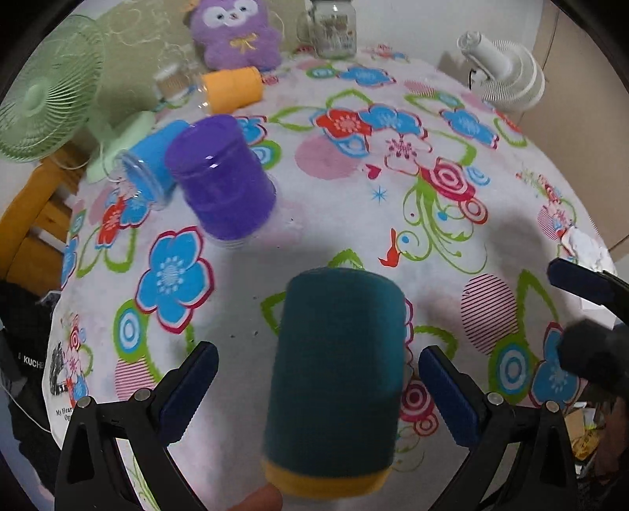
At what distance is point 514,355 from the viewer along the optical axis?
13.0cm

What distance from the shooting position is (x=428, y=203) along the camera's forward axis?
180mm

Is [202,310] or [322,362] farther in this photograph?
[202,310]

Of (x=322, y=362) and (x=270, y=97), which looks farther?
(x=270, y=97)

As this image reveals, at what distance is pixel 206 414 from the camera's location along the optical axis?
0.453 ft

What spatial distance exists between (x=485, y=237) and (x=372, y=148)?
0.13 meters

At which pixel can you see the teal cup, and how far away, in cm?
[334, 374], 9.1 cm

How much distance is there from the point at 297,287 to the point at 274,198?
0.10m

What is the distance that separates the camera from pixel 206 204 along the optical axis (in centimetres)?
14.0

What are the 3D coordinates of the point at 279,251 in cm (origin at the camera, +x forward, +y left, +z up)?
(17.6, 2.8, 1.6)

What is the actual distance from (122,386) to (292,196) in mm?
230

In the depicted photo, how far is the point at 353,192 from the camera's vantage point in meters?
0.19

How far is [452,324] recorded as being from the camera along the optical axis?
14.5cm

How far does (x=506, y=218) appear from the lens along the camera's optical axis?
6.67 inches

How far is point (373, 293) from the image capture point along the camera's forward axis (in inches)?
4.24

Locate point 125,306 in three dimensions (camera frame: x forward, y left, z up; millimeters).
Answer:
(173, 180, -31)

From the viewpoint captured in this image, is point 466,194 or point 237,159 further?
point 466,194
